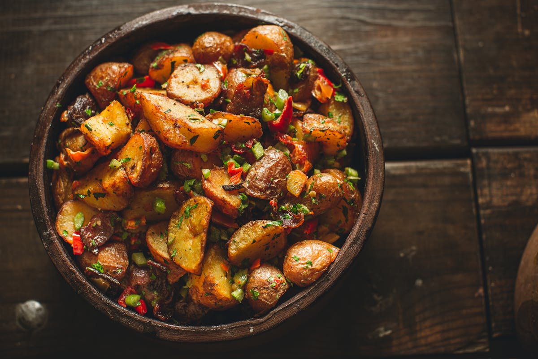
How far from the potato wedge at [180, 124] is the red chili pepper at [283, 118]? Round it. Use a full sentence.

Measured point to point, the red chili pepper at [283, 118] and the potato wedge at [180, 124] are 8 cm apart.

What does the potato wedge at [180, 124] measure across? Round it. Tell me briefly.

The potato wedge at [180, 124] has a width of 3 cm.

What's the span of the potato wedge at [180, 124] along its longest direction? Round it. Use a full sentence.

Measured along its longest side, the potato wedge at [180, 124] is about 6 cm.

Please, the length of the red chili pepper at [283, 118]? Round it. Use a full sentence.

Measured along its longest side, the red chili pepper at [283, 118] is about 3 cm.

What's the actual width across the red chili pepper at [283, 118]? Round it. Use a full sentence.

The width across the red chili pepper at [283, 118] works out to 1 cm.

